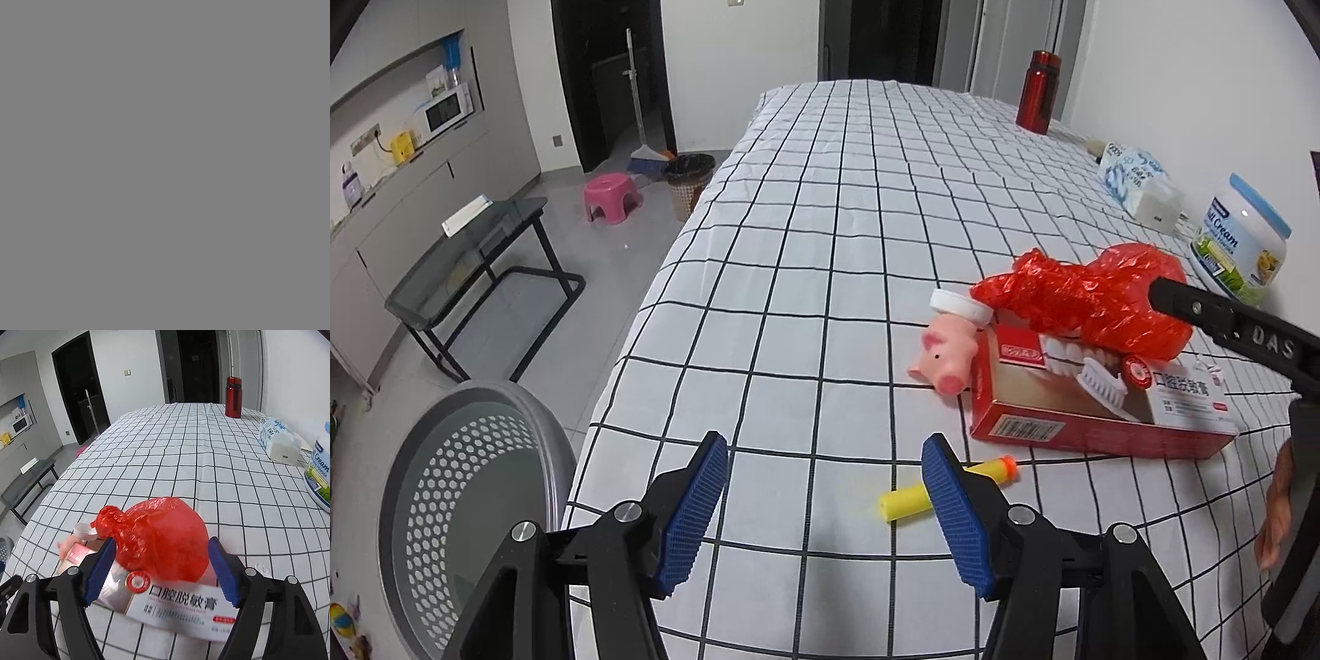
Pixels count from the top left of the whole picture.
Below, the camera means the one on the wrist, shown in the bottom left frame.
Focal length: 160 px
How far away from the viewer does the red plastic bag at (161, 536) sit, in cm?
Looks like 11.6 cm.
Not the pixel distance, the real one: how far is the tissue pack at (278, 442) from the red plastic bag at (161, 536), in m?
It comes to 0.356 m.
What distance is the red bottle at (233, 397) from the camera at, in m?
Close to 0.503 m.
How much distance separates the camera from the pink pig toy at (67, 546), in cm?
About 17.1 cm from the camera.
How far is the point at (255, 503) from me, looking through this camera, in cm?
Somewhere near 23.2 cm.
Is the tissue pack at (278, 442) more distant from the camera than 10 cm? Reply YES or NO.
YES
